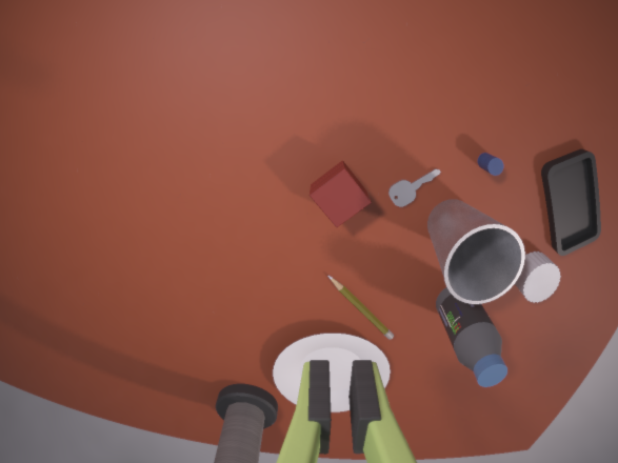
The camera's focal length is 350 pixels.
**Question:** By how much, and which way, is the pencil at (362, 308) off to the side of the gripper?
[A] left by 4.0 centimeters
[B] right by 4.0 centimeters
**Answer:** [B]

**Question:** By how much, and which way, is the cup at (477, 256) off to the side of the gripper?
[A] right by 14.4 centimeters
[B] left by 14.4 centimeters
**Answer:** [A]

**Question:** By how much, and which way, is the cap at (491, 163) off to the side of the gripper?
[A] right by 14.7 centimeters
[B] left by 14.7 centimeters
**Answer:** [A]

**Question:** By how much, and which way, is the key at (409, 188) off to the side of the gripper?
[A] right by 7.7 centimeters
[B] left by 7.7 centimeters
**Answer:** [A]

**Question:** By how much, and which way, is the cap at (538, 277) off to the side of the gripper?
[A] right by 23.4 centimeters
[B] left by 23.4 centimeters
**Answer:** [A]

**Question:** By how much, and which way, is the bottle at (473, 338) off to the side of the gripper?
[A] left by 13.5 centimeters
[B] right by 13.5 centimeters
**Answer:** [B]

